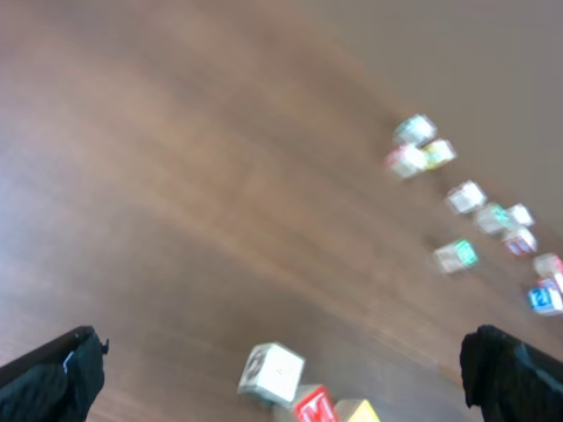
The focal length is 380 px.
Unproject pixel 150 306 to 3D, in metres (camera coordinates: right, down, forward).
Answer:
(-0.089, 0.065, 0.259)

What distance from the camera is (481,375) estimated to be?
0.091 metres

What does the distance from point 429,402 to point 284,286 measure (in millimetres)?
191

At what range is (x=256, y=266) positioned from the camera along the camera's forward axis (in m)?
0.319

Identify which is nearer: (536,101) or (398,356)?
(398,356)

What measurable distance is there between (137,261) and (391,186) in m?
0.322

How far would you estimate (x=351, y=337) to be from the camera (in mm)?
344

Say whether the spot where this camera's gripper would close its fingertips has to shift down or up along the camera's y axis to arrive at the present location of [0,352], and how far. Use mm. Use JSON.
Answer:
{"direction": "down", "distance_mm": 43}

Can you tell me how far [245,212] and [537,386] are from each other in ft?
0.913

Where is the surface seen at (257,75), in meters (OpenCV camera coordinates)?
(-0.026, -0.149, 0.419)

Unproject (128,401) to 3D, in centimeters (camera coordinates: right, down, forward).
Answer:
(-9.3, 11.6, 23.0)

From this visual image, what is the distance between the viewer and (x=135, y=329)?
249 millimetres

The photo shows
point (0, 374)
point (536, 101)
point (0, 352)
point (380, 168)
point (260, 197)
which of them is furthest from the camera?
point (536, 101)

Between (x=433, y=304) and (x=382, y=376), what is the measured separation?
12.4 cm

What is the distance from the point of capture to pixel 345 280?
368mm

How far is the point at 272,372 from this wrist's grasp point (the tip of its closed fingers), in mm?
178

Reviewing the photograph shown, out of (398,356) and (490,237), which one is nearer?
(398,356)

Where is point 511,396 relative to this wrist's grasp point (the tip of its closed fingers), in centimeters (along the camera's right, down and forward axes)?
(4.8, 0.6, -1.6)

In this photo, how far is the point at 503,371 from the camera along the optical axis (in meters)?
0.081

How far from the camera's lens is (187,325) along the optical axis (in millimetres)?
268

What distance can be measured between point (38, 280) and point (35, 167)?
0.078 metres

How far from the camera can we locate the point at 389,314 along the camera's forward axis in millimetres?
383

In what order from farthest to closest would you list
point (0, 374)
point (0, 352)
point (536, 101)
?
point (536, 101), point (0, 352), point (0, 374)

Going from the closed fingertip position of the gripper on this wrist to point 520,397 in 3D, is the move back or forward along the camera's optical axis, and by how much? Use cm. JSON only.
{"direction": "back", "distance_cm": 1.9}

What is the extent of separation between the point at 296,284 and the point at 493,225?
37.4 centimetres

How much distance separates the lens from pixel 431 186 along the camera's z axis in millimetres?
529
